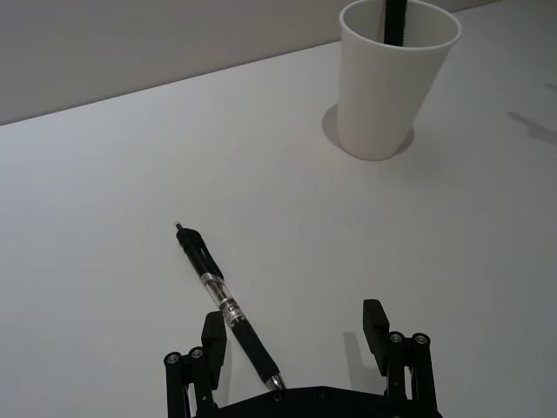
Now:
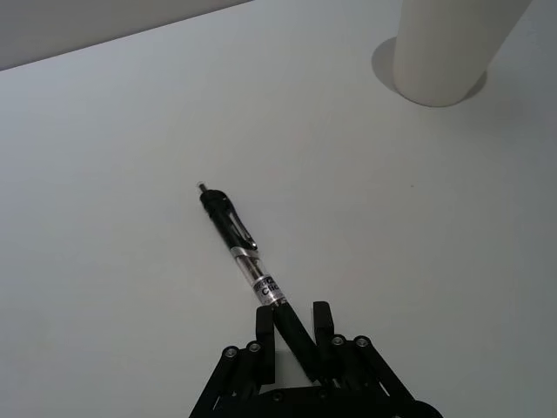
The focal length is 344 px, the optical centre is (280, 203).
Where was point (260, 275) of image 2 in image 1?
[225, 297]
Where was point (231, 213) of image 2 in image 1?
[201, 248]
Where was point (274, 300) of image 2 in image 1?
[235, 317]
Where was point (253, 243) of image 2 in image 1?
[220, 273]
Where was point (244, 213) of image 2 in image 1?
[212, 247]
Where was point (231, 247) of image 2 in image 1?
[201, 275]
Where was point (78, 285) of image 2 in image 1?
[70, 308]
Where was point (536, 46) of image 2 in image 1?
[455, 111]
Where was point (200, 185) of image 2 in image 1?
[177, 225]
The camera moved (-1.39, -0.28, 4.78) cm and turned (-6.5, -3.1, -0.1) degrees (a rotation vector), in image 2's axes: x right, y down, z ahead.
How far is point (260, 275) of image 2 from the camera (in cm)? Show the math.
In image 1: (225, 297)
Lens distortion: small
Without the rotation = (225, 297) rotated by (6.5, 3.1, 0.1) degrees = (245, 256)
Disparity in y = 256 - 275 = -19 px
Pixels from centre = 256 - 203 = 53 px
Depth = (focal length * move down - pixels from centre * move ahead) / disparity = (344 * (-0.28) - 53 * 4.78) / (-19) = (-96.32 - 253.34) / (-19) = -349.66 / (-19) = 18.4 cm
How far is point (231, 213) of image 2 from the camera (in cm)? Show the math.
In image 1: (201, 248)
Lens distortion: small
Without the rotation = (201, 248) rotated by (6.5, 3.1, 0.1) degrees = (221, 208)
Disparity in x = 221 - 231 = -10 px
Pixels from centre = 221 - 280 = -59 px
Depth = (focal length * move right - pixels from centre * move ahead) / disparity = (344 * (-1.39) - (-59) * 4.78) / (-10) = (-478.16 - (-282.02)) / (-10) = -196.14 / (-10) = 19.6 cm
